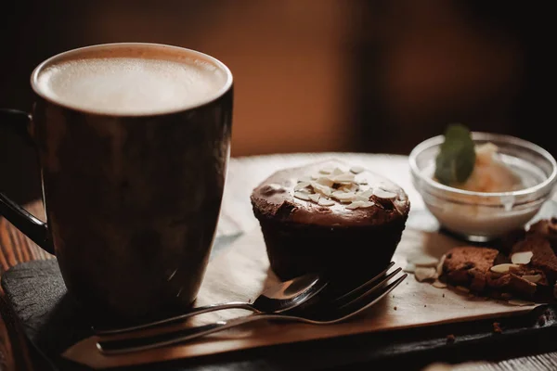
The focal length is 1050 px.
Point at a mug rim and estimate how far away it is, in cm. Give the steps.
Position in the image: (131, 44)
Edges: (31, 77), (233, 79)
Size in the image = √((233 - 31)² + (79 - 77)²) = 202 px
Physical size ≈ 8.7 cm
Distance from the camera = focal length × physical size / size in the image = 1050 × 8.7 / 202 = 45.2 cm
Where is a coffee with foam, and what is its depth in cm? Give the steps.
Position in the image: (132, 82)
Edges: (35, 82), (226, 82)
Size in the image = 226 - 35 = 191 px
Physical size ≈ 8.3 cm
Distance from the camera = focal length × physical size / size in the image = 1050 × 8.3 / 191 = 45.6 cm
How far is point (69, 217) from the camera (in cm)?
43.9
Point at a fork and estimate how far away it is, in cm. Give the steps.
Position in the image: (322, 315)
Edges: (102, 351), (406, 276)
Size in the image = √((406 - 102)² + (351 - 276)²) = 313 px
Physical size ≈ 14.0 cm
Distance from the camera = focal length × physical size / size in the image = 1050 × 14.0 / 313 = 47.0 cm
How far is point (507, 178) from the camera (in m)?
0.572
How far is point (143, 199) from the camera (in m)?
0.429
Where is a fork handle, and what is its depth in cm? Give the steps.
Position in the image: (178, 334)
Edges: (98, 349), (297, 317)
Size in the image = √((297 - 98)² + (349 - 317)²) = 202 px
Physical size ≈ 8.5 cm
Distance from the camera = focal length × physical size / size in the image = 1050 × 8.5 / 202 = 44.2 cm
